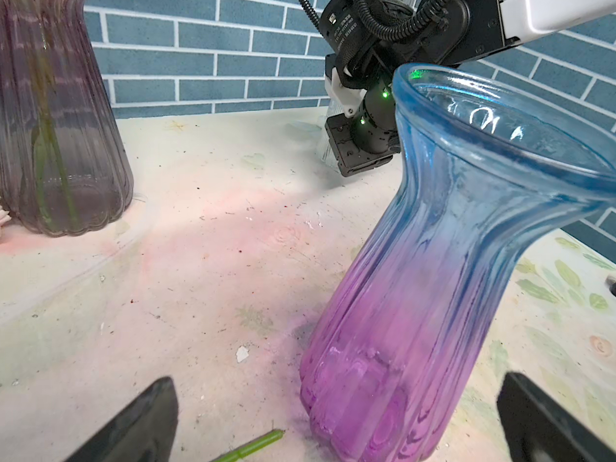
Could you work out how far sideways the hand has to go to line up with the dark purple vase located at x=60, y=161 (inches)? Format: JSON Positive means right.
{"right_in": -9.3}
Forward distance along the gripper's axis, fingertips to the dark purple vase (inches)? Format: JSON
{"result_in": 7.8}
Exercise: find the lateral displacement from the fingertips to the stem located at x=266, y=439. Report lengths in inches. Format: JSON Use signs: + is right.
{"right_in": -1.9}
